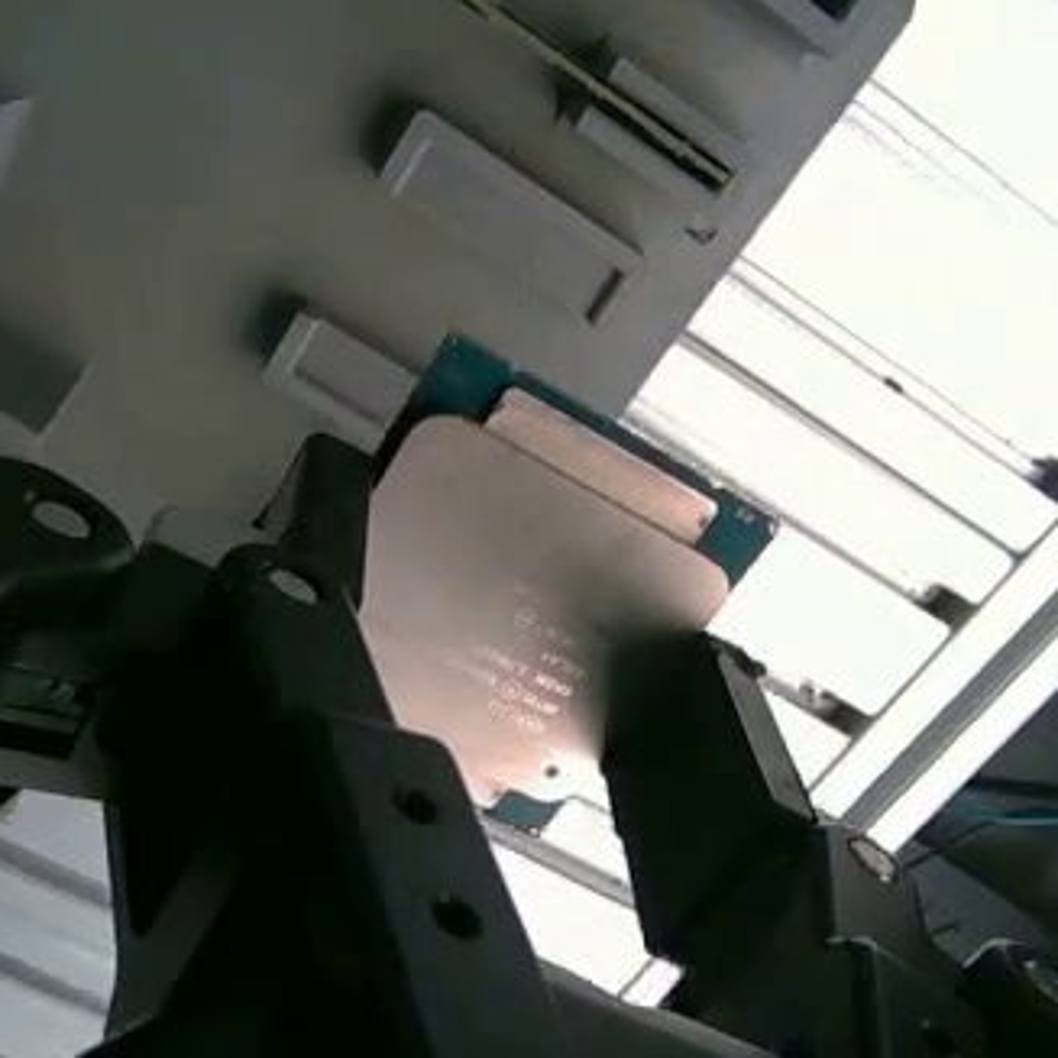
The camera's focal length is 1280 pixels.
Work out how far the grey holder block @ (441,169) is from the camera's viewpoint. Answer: 25.5 centimeters
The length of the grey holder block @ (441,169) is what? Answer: 5.4 centimeters
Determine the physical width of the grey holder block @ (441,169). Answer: 1.7 centimeters
